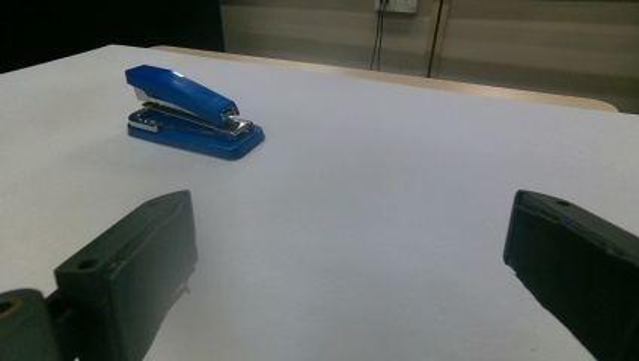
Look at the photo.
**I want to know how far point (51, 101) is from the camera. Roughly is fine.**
about 391 millimetres

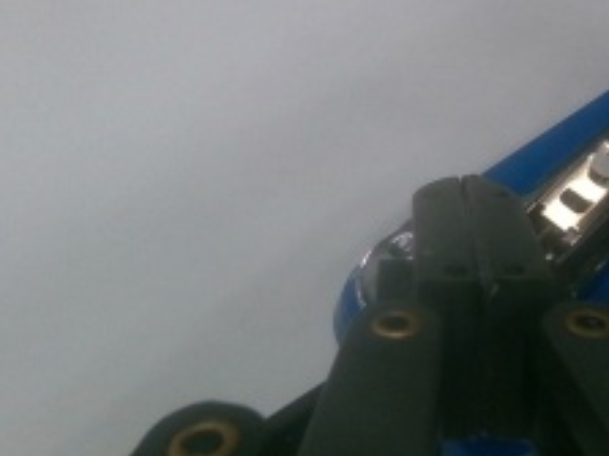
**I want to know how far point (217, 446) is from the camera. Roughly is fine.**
about 61 millimetres

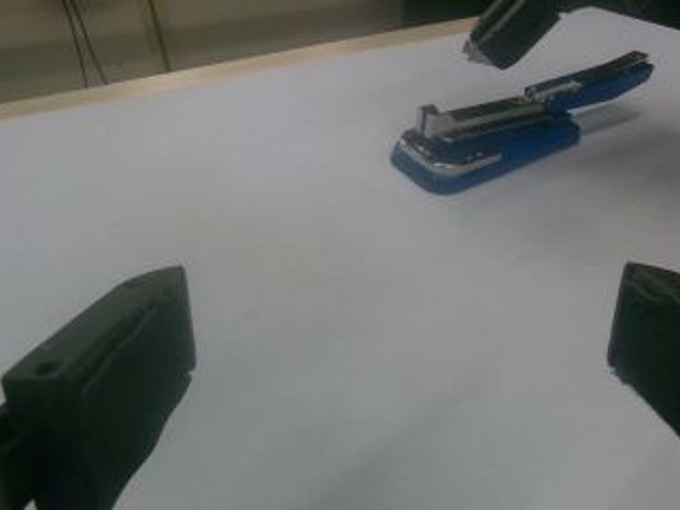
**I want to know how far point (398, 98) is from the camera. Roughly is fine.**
about 372 millimetres

